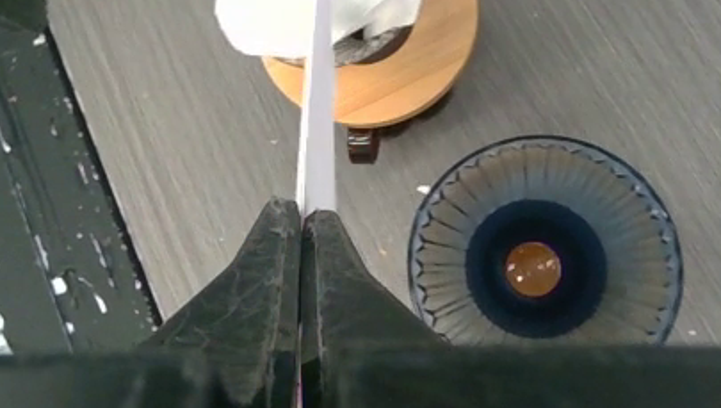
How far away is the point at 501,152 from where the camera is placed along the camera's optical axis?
0.30 meters

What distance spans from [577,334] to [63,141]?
37.5cm

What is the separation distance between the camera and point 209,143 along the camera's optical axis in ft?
1.69

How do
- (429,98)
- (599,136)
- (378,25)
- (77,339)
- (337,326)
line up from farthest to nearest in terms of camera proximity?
(77,339) → (599,136) → (429,98) → (378,25) → (337,326)

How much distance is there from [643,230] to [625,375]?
269mm

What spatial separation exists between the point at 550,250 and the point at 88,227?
12.62 inches

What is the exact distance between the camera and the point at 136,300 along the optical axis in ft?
1.68

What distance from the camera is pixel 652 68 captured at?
47.0cm

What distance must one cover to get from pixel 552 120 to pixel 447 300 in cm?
20.2

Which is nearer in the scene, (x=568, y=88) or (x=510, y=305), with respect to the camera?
(x=510, y=305)

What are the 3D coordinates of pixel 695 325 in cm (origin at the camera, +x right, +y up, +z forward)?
(18.9, -6.8, 45.4)

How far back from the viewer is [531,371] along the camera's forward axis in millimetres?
35

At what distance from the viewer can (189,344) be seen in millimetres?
82

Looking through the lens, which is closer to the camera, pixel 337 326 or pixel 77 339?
pixel 337 326

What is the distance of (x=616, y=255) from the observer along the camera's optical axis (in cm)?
31.2

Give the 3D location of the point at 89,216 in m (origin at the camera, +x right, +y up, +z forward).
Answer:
(-0.187, -0.008, 0.523)

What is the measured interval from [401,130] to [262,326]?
411 millimetres

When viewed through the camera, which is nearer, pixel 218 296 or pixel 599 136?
pixel 218 296

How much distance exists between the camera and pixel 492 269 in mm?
348

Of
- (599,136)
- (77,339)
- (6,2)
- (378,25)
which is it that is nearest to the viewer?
(6,2)

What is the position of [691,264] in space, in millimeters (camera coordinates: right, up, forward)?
(190, -34, 457)

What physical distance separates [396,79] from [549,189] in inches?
4.56

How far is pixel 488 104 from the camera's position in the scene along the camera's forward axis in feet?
1.59
